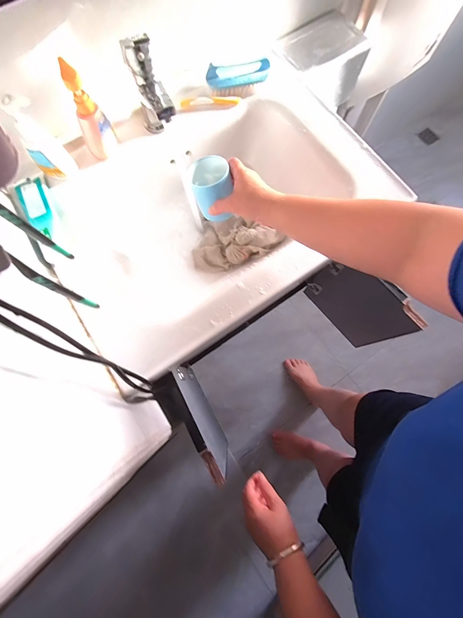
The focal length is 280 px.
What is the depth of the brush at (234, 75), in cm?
53.0
